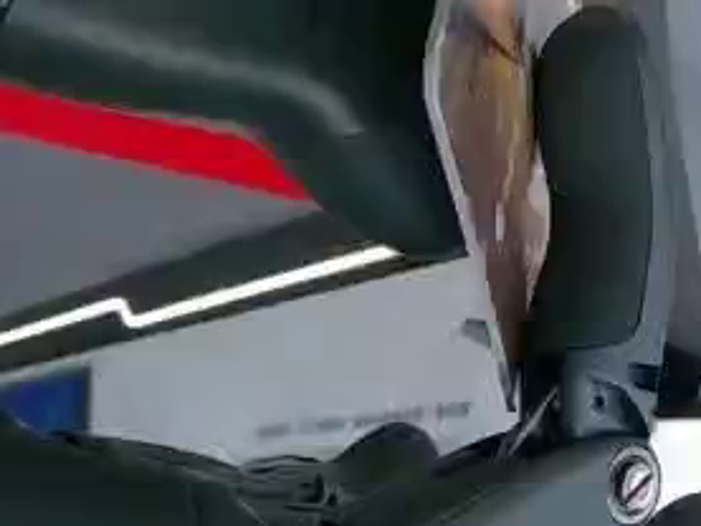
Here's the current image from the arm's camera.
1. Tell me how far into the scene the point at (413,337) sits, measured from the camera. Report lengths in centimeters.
397.6 centimeters or so.
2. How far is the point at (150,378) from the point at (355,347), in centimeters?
My estimate is 154.7 centimeters.
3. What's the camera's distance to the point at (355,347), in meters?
4.232 meters, roughly.
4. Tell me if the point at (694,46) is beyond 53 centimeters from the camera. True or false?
True
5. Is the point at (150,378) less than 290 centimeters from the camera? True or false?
False
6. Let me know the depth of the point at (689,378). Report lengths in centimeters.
The camera is 111.1 centimeters from the point at (689,378).
